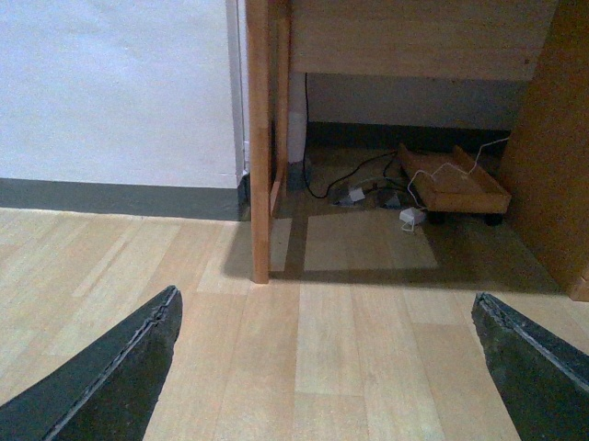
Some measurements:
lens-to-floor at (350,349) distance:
72.0 cm
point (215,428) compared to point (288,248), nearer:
point (215,428)
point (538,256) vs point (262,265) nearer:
point (262,265)
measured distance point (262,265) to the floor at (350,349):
27.5 cm
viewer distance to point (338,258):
97.5 cm
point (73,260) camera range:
94.0 cm
